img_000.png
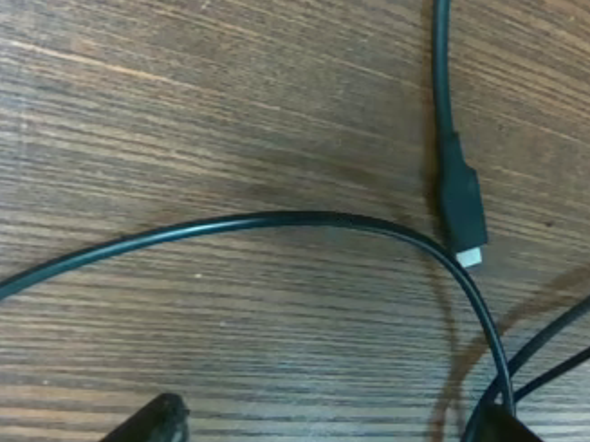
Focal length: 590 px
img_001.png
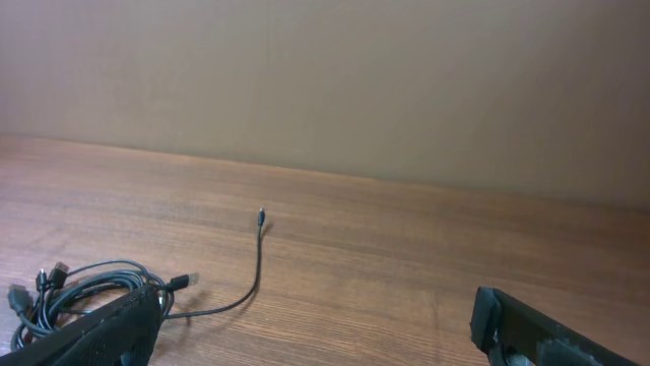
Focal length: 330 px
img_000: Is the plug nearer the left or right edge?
Right
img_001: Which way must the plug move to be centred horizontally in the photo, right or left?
Right
